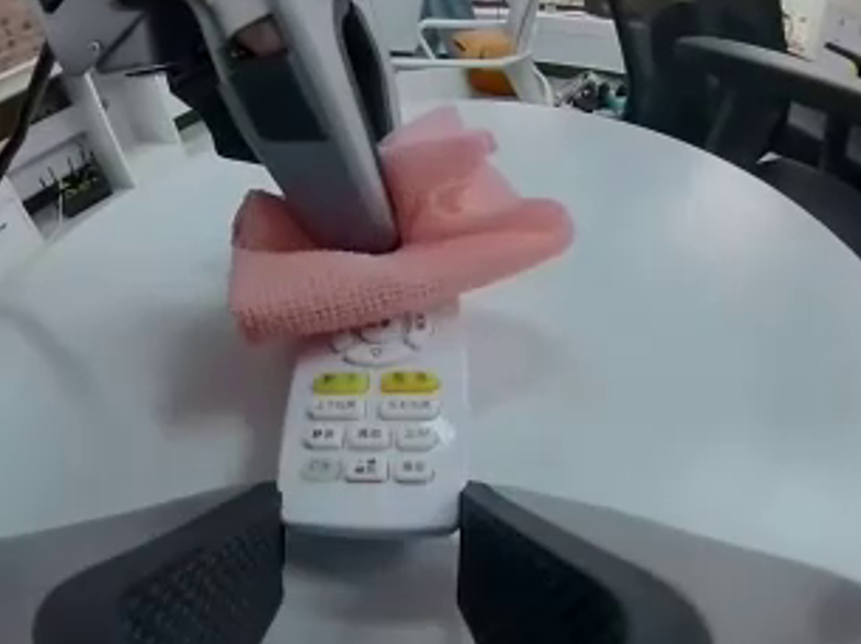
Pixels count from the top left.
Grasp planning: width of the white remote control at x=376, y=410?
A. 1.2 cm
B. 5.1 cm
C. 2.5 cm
B. 5.1 cm
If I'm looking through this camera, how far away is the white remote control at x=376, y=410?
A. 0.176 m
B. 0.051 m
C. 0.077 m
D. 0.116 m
D. 0.116 m
